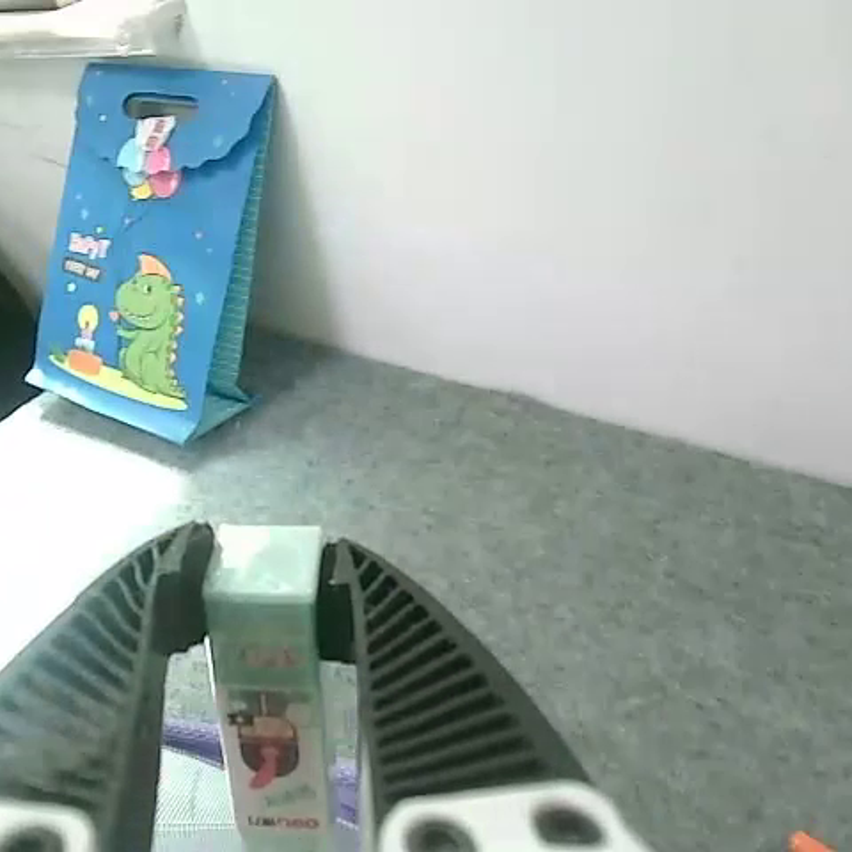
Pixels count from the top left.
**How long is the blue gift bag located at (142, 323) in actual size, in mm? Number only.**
252

